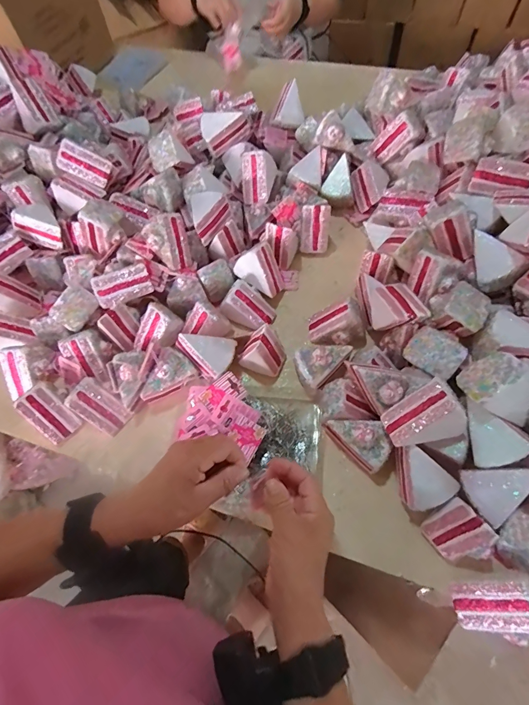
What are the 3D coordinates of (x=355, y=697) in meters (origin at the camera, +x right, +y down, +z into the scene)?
(0.275, 1.038, 1.081)

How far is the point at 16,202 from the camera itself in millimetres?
694

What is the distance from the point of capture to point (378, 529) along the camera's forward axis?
1.620 feet

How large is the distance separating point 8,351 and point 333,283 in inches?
23.35

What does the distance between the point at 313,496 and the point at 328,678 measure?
13.2cm

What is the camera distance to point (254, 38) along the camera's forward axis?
1.164 m

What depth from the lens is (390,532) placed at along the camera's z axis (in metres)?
0.492

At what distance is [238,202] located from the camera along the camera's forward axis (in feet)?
2.396

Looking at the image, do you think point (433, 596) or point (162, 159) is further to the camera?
point (162, 159)

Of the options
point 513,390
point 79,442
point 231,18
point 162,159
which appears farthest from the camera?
point 231,18

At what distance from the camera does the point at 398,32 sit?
2.065 m

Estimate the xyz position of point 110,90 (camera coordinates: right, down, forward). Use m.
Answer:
(-0.473, -0.806, 1.104)

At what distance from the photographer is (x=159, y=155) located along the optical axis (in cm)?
69.8

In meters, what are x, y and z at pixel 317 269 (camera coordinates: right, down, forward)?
(0.107, -0.166, 0.721)

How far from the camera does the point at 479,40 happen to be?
2.057 meters

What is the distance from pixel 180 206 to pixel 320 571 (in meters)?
0.677

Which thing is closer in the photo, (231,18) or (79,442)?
(79,442)

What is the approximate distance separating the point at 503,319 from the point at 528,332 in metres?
0.033

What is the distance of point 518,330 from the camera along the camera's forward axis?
1.547 ft

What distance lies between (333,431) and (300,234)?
385mm

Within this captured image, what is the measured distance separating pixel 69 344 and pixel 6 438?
2.336 feet

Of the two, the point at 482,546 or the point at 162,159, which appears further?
the point at 162,159

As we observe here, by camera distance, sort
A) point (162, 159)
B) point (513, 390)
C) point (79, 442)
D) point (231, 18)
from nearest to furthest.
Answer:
1. point (513, 390)
2. point (79, 442)
3. point (162, 159)
4. point (231, 18)
